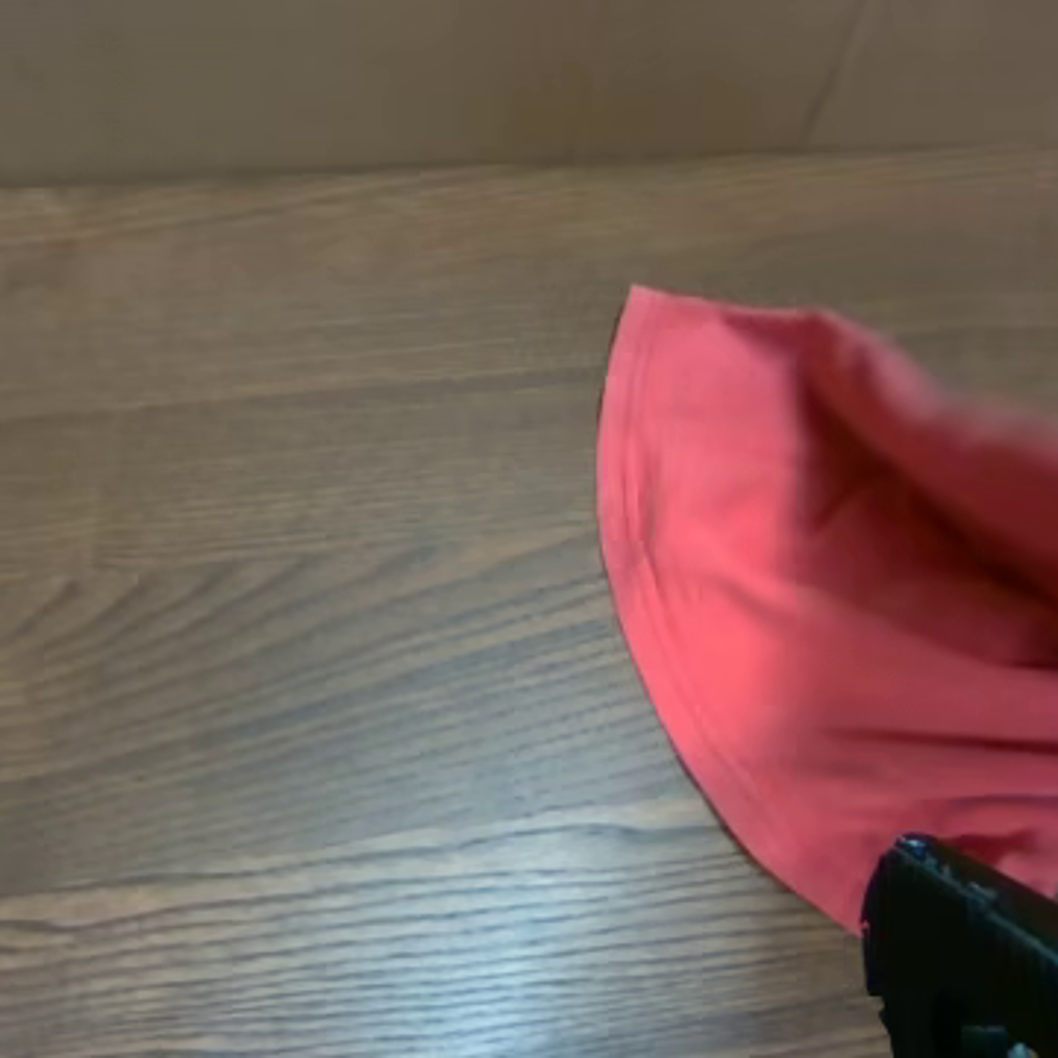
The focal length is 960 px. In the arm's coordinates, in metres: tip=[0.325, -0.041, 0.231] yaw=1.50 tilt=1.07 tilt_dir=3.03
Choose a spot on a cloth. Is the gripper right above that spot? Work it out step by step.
Cloth: pixel (991, 621)
Spot straight below the gripper: below the picture
Offset right in the picture ≈ 0.257 m
Offset up in the picture ≈ 0.172 m
Picture right, in the arm's axes = (cos(yaw), sin(yaw)) = (cos(1.50), sin(1.50)) = (0.071, 0.997)
Picture up, in the arm's axes = (-sin(yaw), cos(yaw)) = (-0.997, 0.071)
Move = offset right × picture right + offset up × picture up = 0.257 × (0.071, 0.997) + 0.172 × (-0.997, 0.071) = (-0.153, 0.268) m
New position = tip + move = (0.325, -0.041) + (-0.153, 0.268) = (0.172, 0.227) m
Distance to move = √((-0.153)² + 0.268²) = 0.309 m
Lined up (within 0.02 m)? 0.309 ≥ 0.02, so no
